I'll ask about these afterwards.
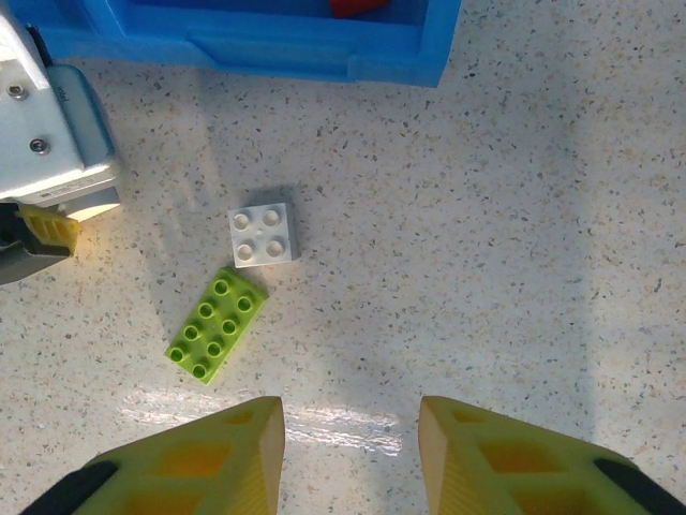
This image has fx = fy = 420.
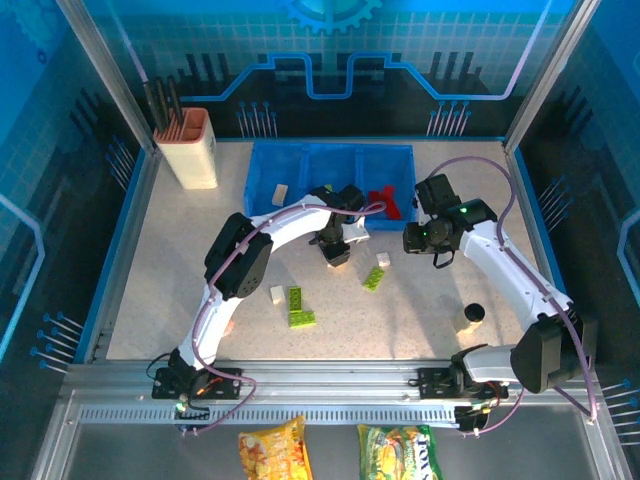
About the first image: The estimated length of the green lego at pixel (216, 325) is 2.5 inches.
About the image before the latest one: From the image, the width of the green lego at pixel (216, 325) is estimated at 1.2 inches.
